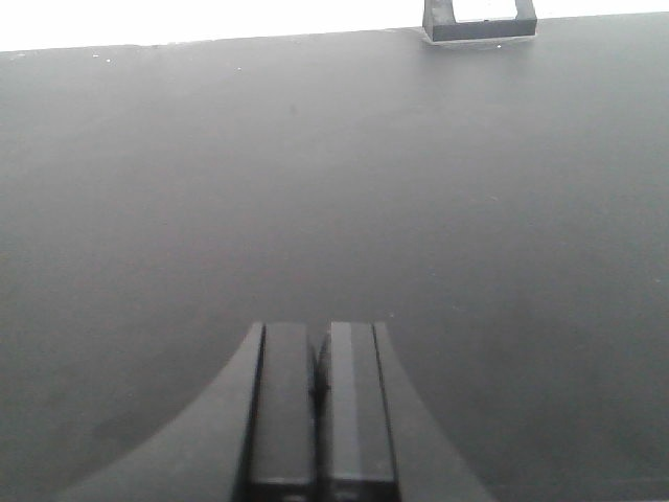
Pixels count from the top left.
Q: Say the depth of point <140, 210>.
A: 425mm.
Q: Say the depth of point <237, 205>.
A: 424mm.
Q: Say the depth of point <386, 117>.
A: 549mm.
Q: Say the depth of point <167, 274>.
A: 351mm.
